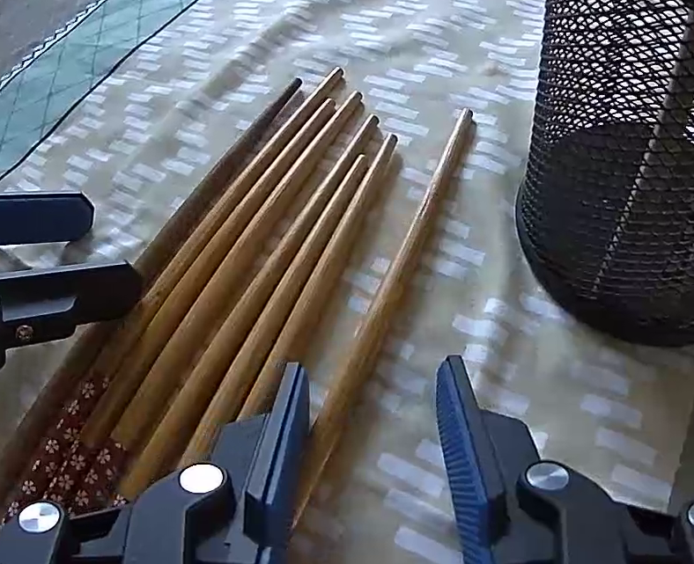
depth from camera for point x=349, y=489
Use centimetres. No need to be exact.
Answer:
It's about 12 cm away.
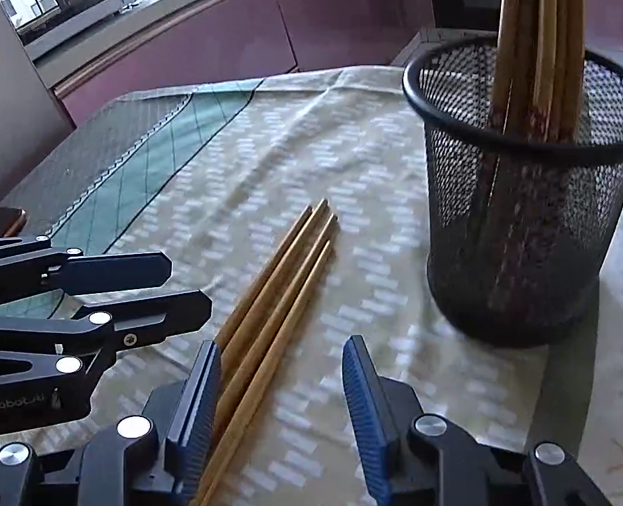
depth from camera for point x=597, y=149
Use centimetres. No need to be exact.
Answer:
It's about 8 cm away.
